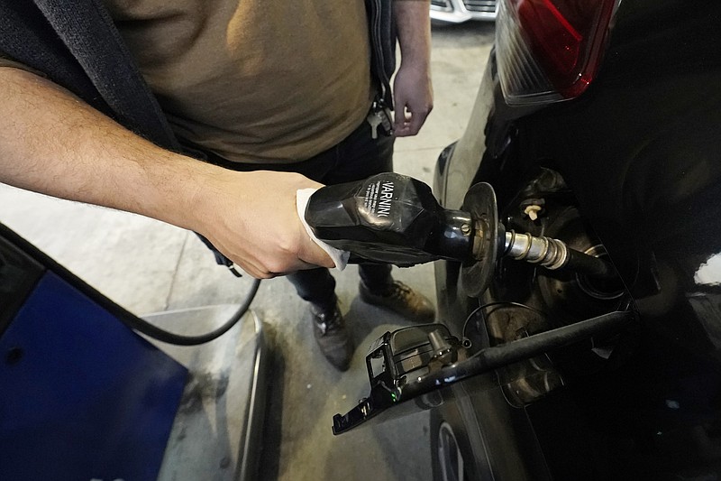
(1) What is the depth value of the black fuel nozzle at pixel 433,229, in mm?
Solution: Depth: 541 mm.
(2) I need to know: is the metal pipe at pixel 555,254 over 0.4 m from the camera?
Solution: Yes
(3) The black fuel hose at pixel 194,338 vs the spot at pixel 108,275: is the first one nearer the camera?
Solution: Yes
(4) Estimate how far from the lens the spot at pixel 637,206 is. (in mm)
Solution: 524 mm, roughly.
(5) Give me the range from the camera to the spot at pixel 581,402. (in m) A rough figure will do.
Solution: The camera is 0.57 m from the spot at pixel 581,402.
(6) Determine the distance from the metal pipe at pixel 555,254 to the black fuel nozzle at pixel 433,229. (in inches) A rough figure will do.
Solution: Roughly 5 in in a straight line.
